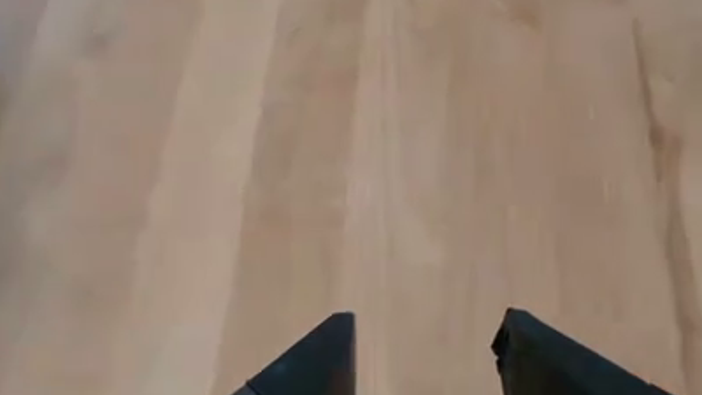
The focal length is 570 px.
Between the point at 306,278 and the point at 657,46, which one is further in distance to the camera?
the point at 657,46

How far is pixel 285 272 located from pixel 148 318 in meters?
0.062

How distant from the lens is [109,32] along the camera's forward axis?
0.333m

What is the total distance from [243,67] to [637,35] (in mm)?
204

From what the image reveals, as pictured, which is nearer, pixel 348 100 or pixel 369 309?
pixel 369 309

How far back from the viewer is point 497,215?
0.822ft

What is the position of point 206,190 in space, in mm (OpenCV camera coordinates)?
(-68, -3, 275)

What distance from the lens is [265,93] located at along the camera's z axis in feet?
0.980

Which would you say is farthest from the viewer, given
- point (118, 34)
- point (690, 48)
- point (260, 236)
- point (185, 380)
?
point (118, 34)

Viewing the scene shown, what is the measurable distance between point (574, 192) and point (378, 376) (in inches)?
4.71

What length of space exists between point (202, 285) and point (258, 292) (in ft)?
0.085

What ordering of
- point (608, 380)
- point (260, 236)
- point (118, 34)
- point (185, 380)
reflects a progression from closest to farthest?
1. point (608, 380)
2. point (185, 380)
3. point (260, 236)
4. point (118, 34)

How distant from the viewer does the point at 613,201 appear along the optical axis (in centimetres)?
24.7

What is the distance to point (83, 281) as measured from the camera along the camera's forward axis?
0.848 ft

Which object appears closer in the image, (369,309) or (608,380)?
(608,380)

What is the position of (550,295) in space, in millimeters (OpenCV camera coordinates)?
(83, 41, 230)

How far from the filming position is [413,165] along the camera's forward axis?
0.268m

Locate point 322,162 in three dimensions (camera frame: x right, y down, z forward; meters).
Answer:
(-0.014, -0.016, 0.275)

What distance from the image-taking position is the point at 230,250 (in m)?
0.258

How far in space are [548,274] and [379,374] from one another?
8.2 cm

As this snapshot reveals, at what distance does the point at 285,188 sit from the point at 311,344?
0.187 m

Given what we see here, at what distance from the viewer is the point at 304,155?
0.278 meters

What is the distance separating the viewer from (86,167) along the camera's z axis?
0.289 metres
